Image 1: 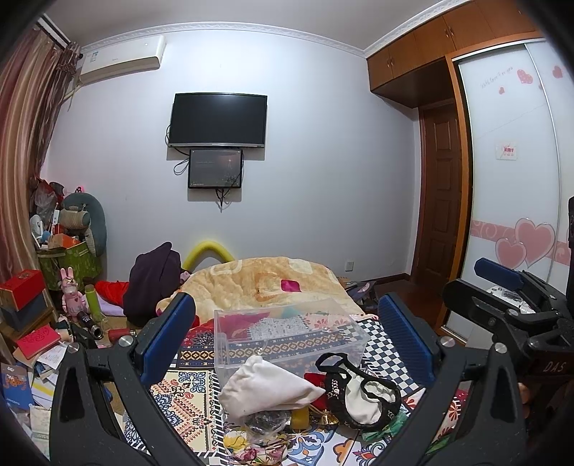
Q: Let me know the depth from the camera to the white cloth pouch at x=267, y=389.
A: 21.3 cm
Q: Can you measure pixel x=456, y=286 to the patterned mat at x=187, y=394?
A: 38.5 cm
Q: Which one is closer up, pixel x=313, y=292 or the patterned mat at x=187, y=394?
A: the patterned mat at x=187, y=394
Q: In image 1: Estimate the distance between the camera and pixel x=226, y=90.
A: 144.6 cm
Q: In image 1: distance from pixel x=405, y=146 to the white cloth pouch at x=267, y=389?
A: 254.1 cm
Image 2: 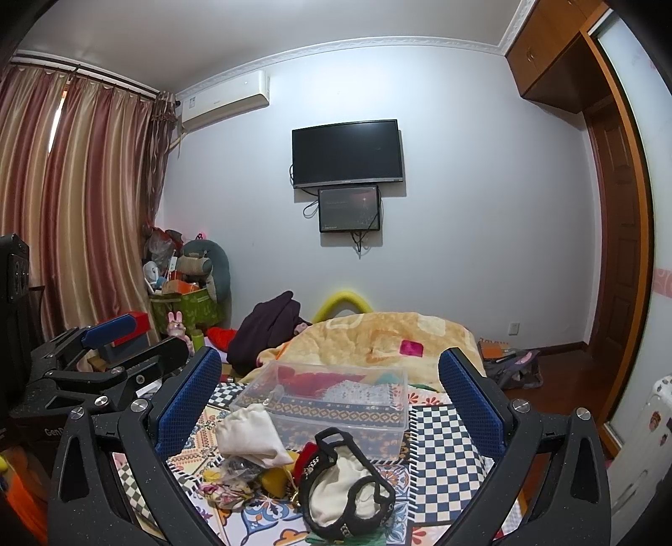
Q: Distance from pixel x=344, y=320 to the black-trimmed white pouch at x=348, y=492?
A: 84.9 cm
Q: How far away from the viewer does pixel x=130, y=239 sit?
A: 153.6 cm
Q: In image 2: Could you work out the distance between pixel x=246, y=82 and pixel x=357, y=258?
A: 162.6 cm
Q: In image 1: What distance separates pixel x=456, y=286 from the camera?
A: 9.7 cm
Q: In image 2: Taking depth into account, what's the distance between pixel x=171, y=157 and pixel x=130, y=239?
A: 93.0 cm
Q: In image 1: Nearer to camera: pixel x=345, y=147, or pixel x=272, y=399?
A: pixel x=272, y=399
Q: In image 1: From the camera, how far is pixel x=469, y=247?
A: 106.4 cm
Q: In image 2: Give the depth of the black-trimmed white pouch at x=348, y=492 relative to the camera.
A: 21.2 cm
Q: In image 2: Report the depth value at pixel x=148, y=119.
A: 156.1 cm
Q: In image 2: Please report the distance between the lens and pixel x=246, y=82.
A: 152.6 cm
